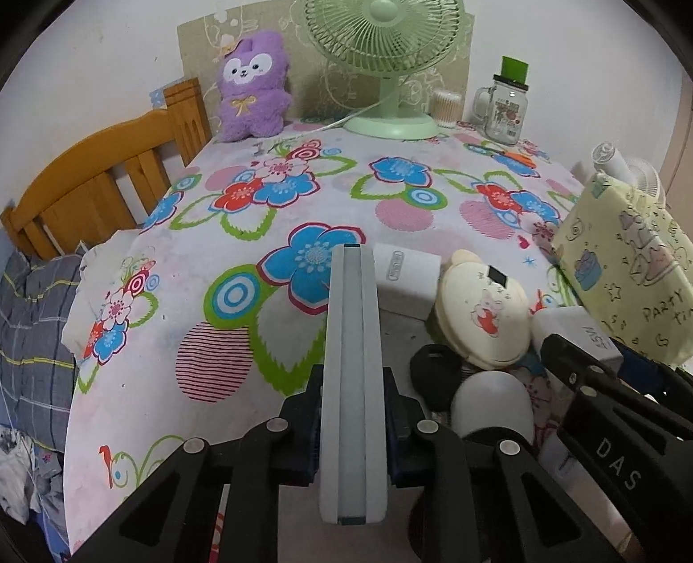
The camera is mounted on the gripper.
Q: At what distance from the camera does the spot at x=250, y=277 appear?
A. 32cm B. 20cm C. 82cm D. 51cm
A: B
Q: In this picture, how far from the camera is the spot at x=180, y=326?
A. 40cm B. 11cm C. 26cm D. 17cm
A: D
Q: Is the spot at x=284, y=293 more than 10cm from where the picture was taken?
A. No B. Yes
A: B
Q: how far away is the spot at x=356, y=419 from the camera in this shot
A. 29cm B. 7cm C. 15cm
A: B
